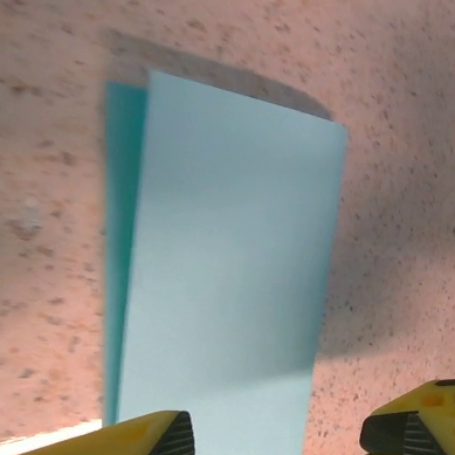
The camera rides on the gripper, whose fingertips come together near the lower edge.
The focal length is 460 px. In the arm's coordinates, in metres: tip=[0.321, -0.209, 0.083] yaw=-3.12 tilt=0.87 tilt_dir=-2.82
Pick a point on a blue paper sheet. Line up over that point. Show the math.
Blue paper sheet: at (239, 187)
Going straight down, the gripper lands at: (123, 338)
Gap right in the picture ≈ 0.048 m
Gap up in the picture ≈ 0.044 m
Picture right, in the arm's axes = (cos(yaw), sin(yaw)) = (cos(-3.12), sin(-3.12)) = (-1.000, -0.022)
Picture up, in the arm's axes = (-sin(yaw), cos(yaw)) = (0.022, -1.000)
Move = gap right · picture right + gap up · picture up = 0.048 · (-1.000, -0.022) + 0.044 · (0.022, -1.000) = (-0.047, -0.045) m
Goal = tip + move = (0.321, -0.209) + (-0.047, -0.045) = (0.274, -0.254) m
Length of the move = √((-0.047)² + (-0.045)²) = 0.065 m
Lined up already (within 0.02 m)? 0.065 ≥ 0.02, so no
